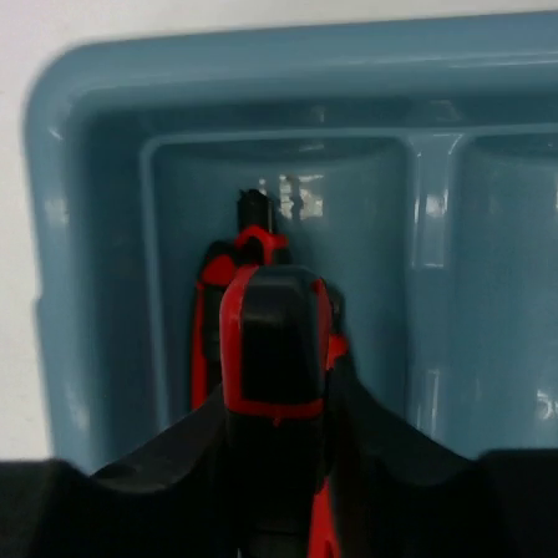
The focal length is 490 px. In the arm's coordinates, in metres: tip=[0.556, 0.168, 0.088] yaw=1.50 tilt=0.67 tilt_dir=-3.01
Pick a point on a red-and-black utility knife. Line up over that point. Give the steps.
Red-and-black utility knife: at (270, 349)
Where the gripper would land: (319, 317)
Error right in the picture: about 0.006 m (measured in the arm's xy plane; from this camera angle, the point appears left of the landing spot)
Error up in the picture: about 0.027 m (measured in the arm's xy plane; from this camera angle, the point appears below the landing spot)
Picture right, in the arm's axes = (cos(yaw), sin(yaw)) = (cos(1.50), sin(1.50)) = (0.071, 0.997)
Picture up, in the arm's axes = (-sin(yaw), cos(yaw)) = (-0.997, 0.071)
Move = error right * picture right + error up * picture up = 0.006 * (0.071, 0.997) + 0.027 * (-0.997, 0.071) = (-0.026, 0.008) m
Target = tip + move = (0.556, 0.168) + (-0.026, 0.008) = (0.530, 0.176) m
Distance to move = sqrt((-0.026)^2 + 0.008^2) = 0.027 m
Lined up before the move (within 0.02 m)? 0.027 >= 0.02, so no
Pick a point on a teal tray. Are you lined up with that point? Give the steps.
Teal tray: at (77, 150)
Where the gripper would land: (319, 317)
Error right in the picture: about -0.069 m
Error up in the picture: about 0.070 m
Picture right, in the arm's axes = (cos(yaw), sin(yaw)) = (cos(1.50), sin(1.50)) = (0.071, 0.997)
Picture up, in the arm's axes = (-sin(yaw), cos(yaw)) = (-0.997, 0.071)
Move = error right * picture right + error up * picture up = -0.069 * (0.071, 0.997) + 0.070 * (-0.997, 0.071) = (-0.075, -0.064) m
Target = tip + move = (0.556, 0.168) + (-0.075, -0.064) = (0.481, 0.104) m
Distance to move = sqrt((-0.075)^2 + (-0.064)^2) = 0.099 m
Lined up (within 0.02 m)? 0.099 >= 0.02, so no
